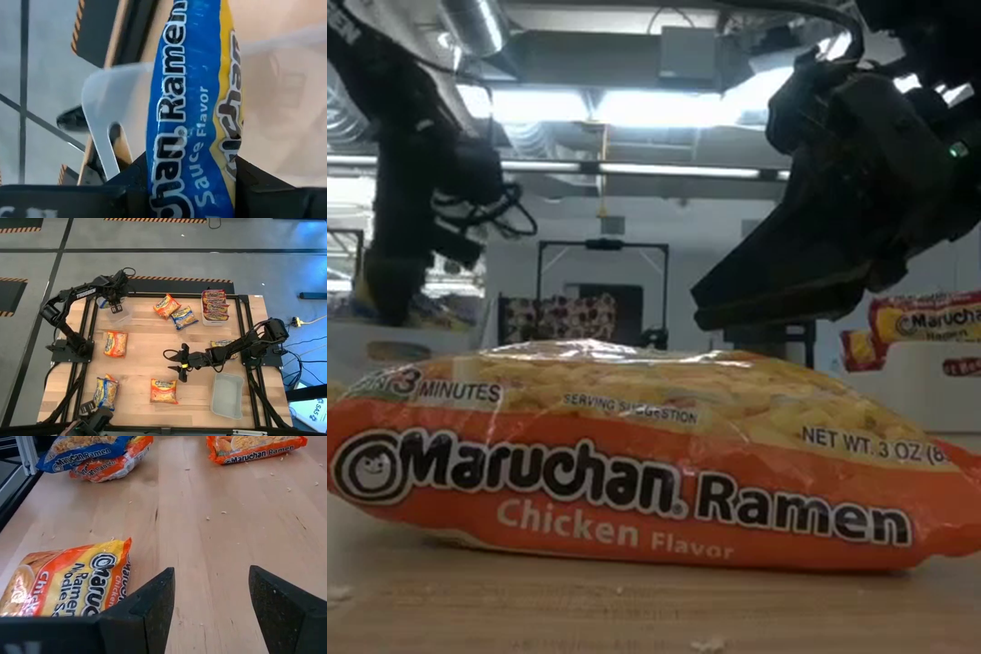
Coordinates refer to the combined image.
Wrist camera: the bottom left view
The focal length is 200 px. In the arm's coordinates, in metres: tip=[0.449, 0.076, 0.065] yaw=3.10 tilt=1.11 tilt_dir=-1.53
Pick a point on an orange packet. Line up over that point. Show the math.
Orange packet: at (65, 584)
Spot straight below the gripper: (219, 626)
Offset right in the image ≈ -0.115 m
Offset up in the image ≈ 0.020 m
Image right, in the arm's axes = (cos(yaw), sin(yaw)) = (cos(3.10), sin(3.10)) = (-0.999, 0.042)
Image up, in the arm's axes = (-sin(yaw), cos(yaw)) = (-0.042, -0.999)
Move = offset right × image right + offset up × image up = -0.115 × (-0.999, 0.042) + 0.020 × (-0.042, -0.999) = (0.114, -0.025) m
New position = tip + move = (0.449, 0.076) + (0.114, -0.025) = (0.563, 0.051) m
Length of the move = √(0.114² + (-0.025)²) = 0.117 m
Lined up before the move (within 0.02 m)? 0.117 ≥ 0.02, so no
